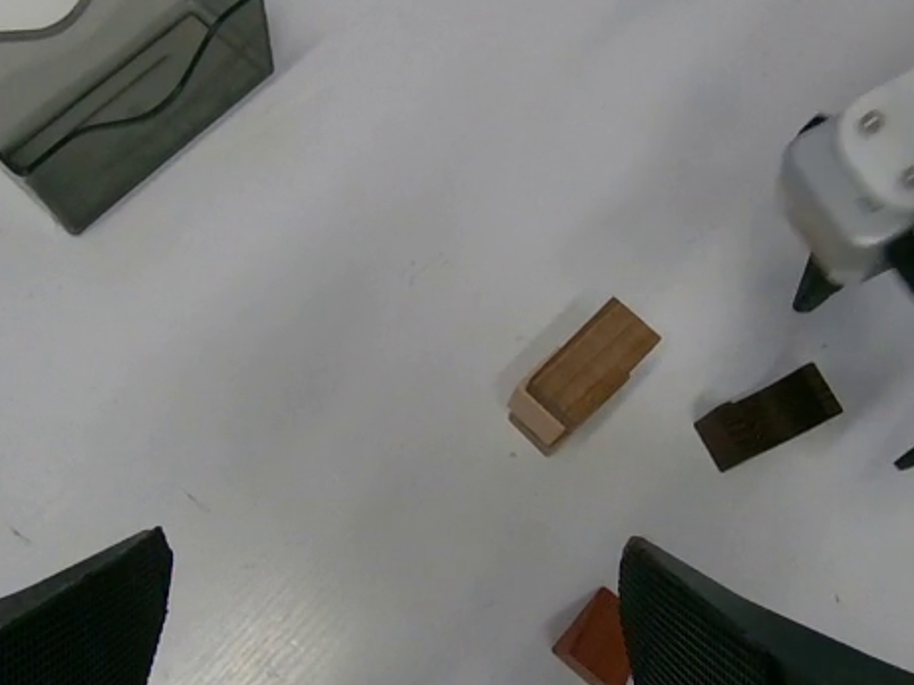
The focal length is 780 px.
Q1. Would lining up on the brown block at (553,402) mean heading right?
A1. Yes

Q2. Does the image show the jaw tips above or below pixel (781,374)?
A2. Below

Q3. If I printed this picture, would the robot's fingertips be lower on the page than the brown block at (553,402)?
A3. Yes

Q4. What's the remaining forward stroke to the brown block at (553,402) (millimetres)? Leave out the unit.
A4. 160

